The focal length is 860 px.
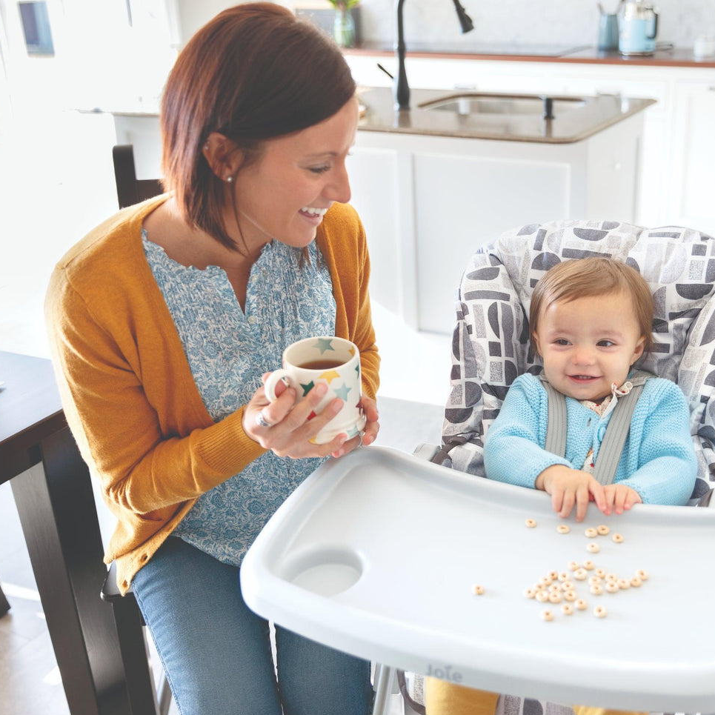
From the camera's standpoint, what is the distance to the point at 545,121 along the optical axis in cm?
278

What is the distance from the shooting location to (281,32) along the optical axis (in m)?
1.08

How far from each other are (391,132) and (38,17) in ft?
9.61

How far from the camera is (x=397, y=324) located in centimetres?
327

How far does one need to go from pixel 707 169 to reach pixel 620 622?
3.71 m

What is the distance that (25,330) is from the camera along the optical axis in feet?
12.0

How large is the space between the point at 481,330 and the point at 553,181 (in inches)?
56.7

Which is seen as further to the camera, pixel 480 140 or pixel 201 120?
pixel 480 140

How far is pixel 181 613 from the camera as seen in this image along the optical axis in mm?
1218

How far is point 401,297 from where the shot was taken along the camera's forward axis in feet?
10.6

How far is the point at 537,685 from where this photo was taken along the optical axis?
0.80m

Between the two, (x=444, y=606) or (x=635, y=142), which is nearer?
(x=444, y=606)

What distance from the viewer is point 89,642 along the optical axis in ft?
4.78

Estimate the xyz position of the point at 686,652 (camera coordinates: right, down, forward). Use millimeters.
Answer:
(335, 300, 871)

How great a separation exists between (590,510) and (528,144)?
1.81 m

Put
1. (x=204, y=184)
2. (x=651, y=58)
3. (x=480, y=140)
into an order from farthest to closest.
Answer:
(x=651, y=58)
(x=480, y=140)
(x=204, y=184)

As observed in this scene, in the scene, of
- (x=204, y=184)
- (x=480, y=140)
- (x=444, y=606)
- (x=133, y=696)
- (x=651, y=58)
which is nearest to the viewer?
(x=444, y=606)

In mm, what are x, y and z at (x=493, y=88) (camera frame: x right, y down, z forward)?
(706, -1392, 4443)

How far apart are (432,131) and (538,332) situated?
1.55 metres

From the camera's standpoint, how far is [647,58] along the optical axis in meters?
4.09

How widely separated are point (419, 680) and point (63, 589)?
1.97 ft

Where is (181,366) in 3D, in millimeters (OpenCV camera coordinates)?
(-247, 12, 1203)
